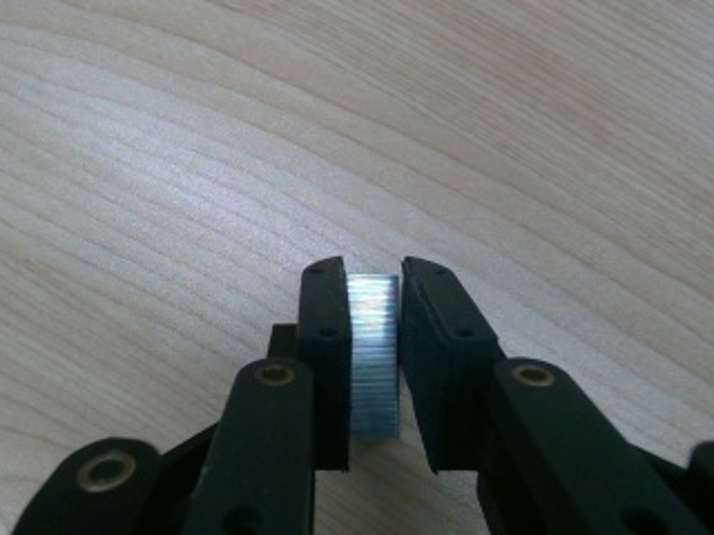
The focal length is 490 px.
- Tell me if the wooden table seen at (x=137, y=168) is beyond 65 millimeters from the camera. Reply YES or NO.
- YES
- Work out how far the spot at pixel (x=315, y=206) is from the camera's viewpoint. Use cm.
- ~12.0 centimeters
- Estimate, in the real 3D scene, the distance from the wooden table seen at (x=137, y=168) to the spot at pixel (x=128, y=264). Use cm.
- ~2.5 centimeters
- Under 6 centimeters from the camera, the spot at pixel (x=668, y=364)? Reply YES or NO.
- NO
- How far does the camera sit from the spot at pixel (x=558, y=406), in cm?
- ~6.3 centimeters
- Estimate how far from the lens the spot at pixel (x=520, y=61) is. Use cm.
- ~13.1 centimeters
